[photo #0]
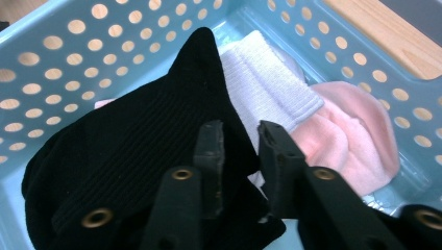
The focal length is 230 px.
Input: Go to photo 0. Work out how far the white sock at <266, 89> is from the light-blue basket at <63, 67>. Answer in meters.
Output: 0.124
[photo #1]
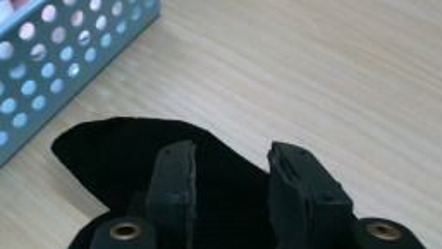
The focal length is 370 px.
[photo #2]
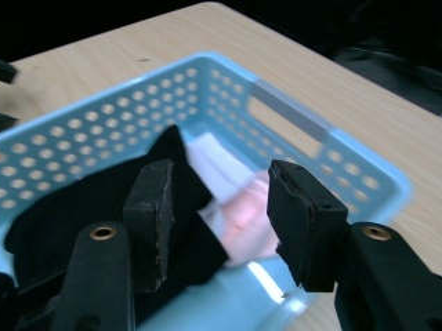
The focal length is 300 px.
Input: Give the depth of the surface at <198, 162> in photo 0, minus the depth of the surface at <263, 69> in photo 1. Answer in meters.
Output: -0.192
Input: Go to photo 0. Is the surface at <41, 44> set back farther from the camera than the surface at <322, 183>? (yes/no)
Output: Yes.
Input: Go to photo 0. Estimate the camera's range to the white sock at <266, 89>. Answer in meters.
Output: 0.143
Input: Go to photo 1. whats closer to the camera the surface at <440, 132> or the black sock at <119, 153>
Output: black sock at <119, 153>
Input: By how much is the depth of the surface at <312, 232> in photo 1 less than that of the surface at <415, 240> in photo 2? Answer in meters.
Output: 0.195
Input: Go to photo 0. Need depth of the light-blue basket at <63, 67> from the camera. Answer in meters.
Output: 0.135
